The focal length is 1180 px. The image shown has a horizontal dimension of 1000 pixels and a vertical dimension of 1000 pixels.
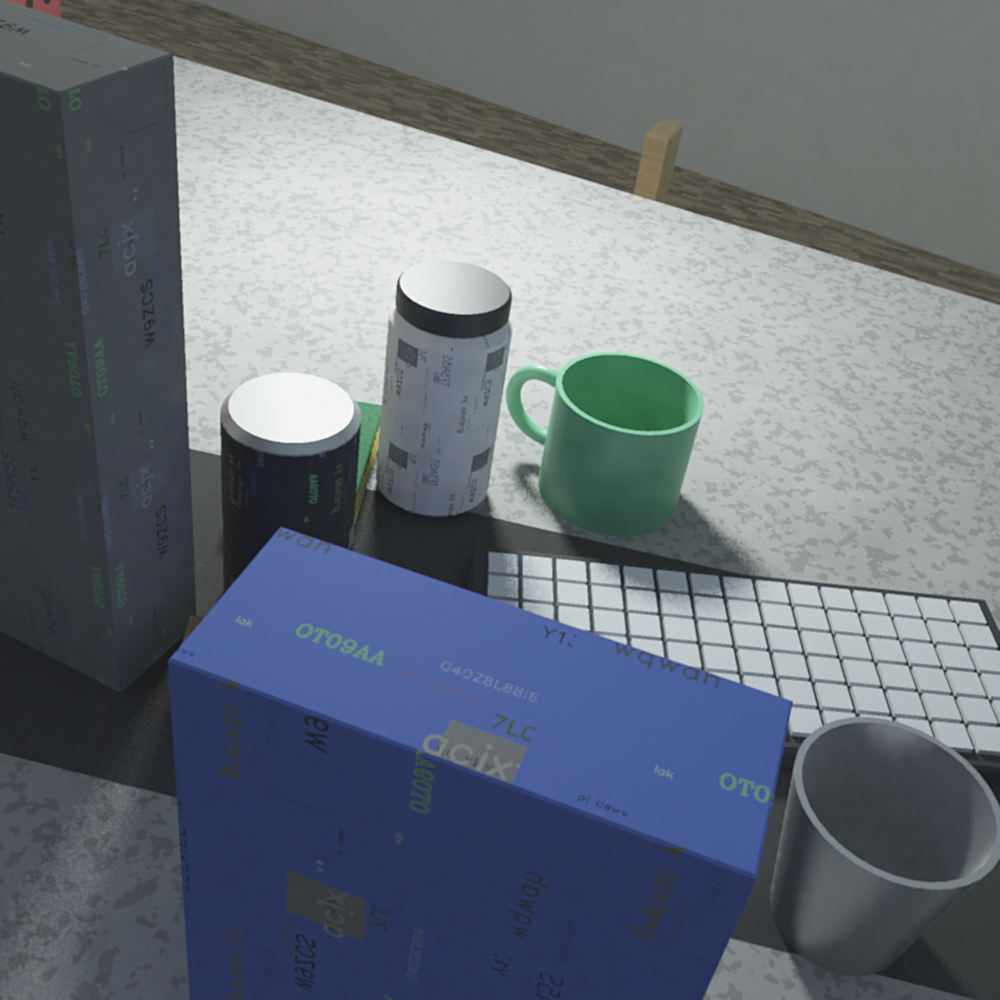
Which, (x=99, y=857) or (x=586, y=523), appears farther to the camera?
(x=586, y=523)

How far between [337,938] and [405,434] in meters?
0.35

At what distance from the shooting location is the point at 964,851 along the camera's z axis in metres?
0.48

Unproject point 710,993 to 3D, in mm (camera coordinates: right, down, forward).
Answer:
(86, 202, 480)

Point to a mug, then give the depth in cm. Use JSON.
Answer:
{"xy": [605, 458], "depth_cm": 67.4}

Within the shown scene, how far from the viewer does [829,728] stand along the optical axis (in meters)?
0.49

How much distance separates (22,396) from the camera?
1.568 feet

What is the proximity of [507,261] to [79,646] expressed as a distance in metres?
0.54

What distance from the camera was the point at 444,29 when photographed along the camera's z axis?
3.58 m

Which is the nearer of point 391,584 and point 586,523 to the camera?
point 391,584

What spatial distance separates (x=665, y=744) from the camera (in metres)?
0.31

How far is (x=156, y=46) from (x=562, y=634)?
12.292ft

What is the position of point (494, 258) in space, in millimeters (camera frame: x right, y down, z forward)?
(-5, -200, 975)

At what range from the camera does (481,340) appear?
627 mm

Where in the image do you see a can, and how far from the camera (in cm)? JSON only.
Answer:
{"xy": [286, 465], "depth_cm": 53.6}

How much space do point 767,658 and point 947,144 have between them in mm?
2764

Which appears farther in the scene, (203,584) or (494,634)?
(203,584)

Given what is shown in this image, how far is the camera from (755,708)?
322mm

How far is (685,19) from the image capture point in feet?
10.45
